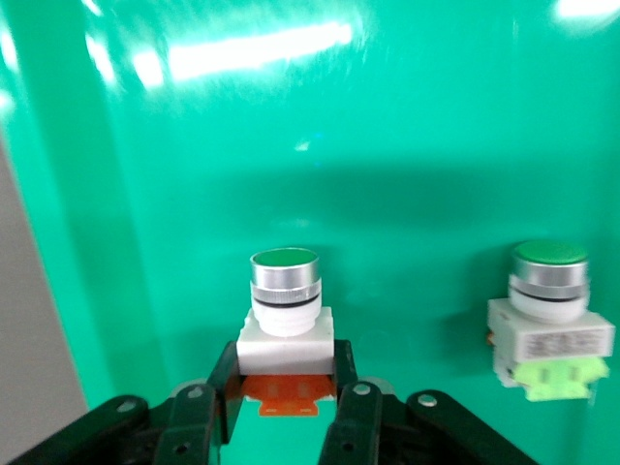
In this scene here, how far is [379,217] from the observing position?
0.539 ft

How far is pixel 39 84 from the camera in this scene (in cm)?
13.4

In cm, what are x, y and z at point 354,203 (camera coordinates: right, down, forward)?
(1.8, -1.4, 16.3)

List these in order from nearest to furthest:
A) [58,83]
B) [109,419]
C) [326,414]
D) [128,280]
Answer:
[109,419]
[58,83]
[128,280]
[326,414]

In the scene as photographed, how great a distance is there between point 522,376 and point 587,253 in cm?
6.3

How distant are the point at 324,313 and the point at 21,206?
14.5 centimetres

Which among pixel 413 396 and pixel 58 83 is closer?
pixel 413 396

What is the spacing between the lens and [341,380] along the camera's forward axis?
0.416ft

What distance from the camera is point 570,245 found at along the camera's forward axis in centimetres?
15.7

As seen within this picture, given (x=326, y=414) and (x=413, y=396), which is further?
(x=326, y=414)

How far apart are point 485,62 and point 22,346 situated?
0.253 metres

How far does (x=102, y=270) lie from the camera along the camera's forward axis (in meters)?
0.163

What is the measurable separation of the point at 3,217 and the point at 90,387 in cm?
8.8

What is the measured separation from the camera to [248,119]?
0.505ft

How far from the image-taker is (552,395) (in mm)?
154

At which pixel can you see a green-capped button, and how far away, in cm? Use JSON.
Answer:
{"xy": [286, 292], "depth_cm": 14.3}

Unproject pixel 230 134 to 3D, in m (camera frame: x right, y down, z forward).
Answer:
(-0.034, -0.043, 0.156)

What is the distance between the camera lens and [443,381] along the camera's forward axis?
0.616 feet
